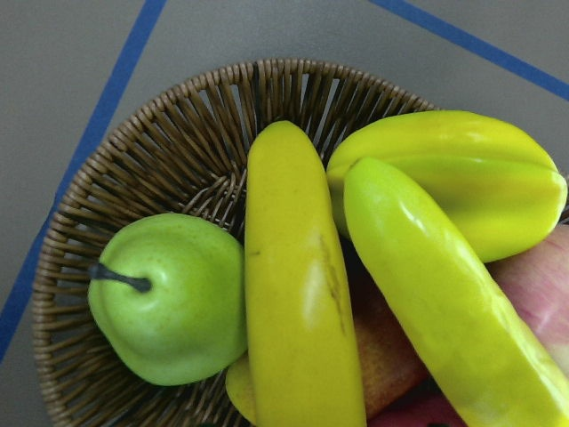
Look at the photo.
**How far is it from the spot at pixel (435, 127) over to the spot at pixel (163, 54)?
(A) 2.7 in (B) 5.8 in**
B

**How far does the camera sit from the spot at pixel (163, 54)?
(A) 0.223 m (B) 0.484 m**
A

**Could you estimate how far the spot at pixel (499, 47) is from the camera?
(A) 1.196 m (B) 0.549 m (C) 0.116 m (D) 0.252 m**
D

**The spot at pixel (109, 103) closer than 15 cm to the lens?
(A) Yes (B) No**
B

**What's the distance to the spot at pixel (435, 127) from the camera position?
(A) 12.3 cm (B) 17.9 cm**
B

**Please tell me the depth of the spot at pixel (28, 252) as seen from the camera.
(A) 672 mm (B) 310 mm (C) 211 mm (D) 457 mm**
C

